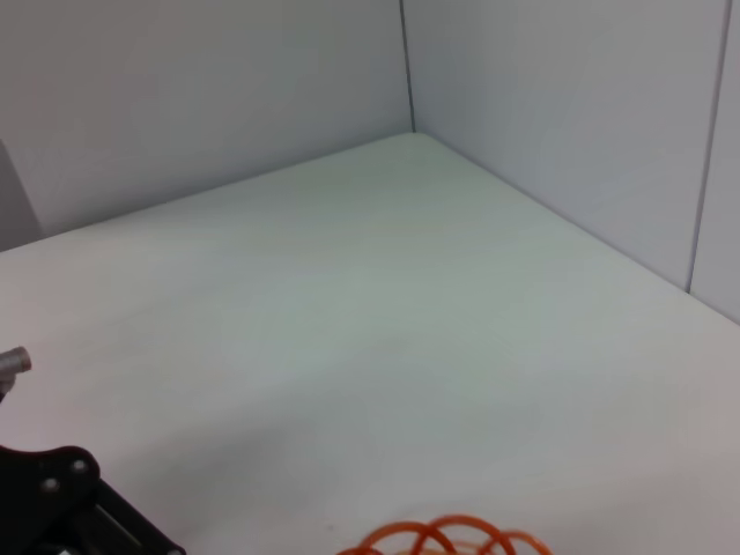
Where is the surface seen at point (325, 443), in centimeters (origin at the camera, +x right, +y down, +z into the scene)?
(-3.1, 9.7, 41.1)

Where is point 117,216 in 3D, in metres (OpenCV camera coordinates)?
(-0.266, -0.064, 0.721)

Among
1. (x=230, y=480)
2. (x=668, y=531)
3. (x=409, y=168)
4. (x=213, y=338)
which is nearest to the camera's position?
(x=668, y=531)

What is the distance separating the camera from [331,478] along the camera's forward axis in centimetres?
38.9

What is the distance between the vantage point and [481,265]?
1.792 feet

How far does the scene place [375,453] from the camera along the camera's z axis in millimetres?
399

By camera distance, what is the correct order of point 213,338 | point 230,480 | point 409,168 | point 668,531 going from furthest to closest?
point 409,168 → point 213,338 → point 230,480 → point 668,531

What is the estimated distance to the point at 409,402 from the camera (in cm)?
42.9

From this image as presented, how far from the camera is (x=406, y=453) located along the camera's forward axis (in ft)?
1.298

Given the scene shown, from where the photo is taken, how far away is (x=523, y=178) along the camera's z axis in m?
0.639

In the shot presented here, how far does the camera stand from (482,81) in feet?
2.122

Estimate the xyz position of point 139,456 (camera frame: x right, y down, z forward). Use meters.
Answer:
(-0.143, 0.106, 0.423)

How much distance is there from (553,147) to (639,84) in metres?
0.119

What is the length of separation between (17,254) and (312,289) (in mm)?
312

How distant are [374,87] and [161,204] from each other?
262 millimetres

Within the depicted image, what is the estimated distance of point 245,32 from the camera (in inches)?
27.31

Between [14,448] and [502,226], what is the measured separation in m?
0.395

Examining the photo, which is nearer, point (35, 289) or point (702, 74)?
point (702, 74)

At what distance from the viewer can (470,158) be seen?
0.719m

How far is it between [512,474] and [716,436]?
11.1 centimetres

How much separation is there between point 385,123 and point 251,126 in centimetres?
15.5

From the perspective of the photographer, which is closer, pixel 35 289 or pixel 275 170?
pixel 35 289

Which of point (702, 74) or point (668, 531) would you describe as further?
point (702, 74)
